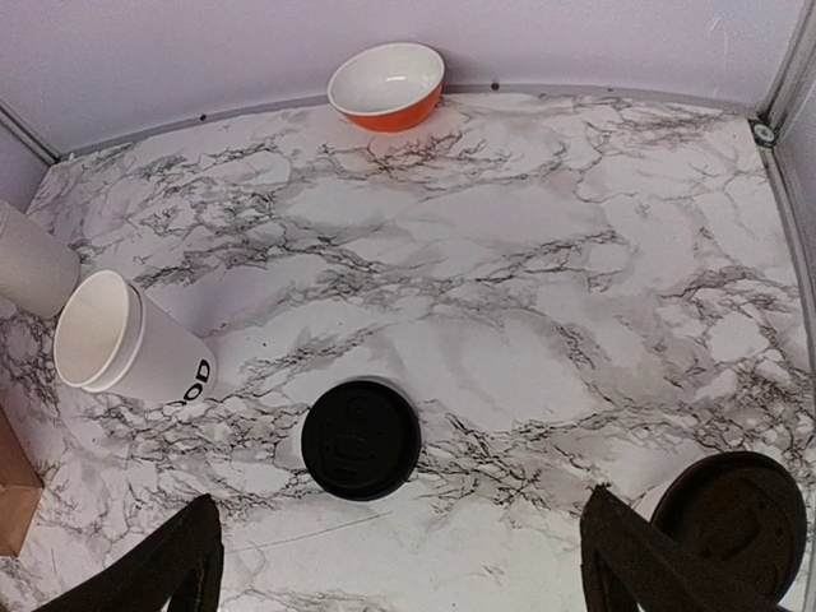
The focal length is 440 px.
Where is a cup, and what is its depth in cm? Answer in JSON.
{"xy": [106, 309], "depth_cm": 29.1}
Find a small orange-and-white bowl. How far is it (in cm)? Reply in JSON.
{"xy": [386, 89], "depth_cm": 43.0}
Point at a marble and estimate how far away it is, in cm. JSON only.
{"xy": [565, 273], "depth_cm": 32.8}
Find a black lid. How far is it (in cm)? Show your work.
Location: (361, 443)
Edges: (360, 381), (360, 500)
Apparent span = 500 - 381 = 119 px
Real span ≈ 8.6 cm
Distance from the camera = focal length · real span / apparent span = 440 · 8.6 / 119 = 31.8 cm
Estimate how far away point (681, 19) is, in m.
0.307
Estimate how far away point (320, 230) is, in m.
0.401
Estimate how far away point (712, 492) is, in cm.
14.2
